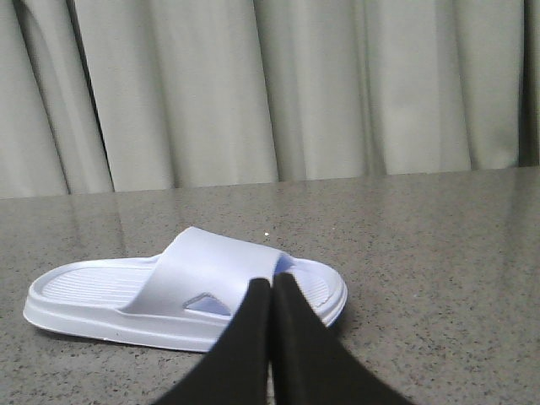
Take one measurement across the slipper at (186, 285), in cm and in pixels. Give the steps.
Actual size ≈ 8.6 cm
Endpoints: (179, 349), (194, 227)
Size in the image = √((194 - 179)² + (349 - 227)²) = 123 px
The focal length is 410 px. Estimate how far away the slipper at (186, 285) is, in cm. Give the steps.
Distance = focal length · actual size / size in the image = 410 · 8.6 / 123 = 28.7 cm
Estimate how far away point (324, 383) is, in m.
0.07
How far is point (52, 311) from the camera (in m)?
0.29
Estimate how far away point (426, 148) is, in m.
0.62
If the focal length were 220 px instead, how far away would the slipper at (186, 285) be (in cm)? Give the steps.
Distance = focal length · actual size / size in the image = 220 · 8.6 / 123 = 15.4 cm
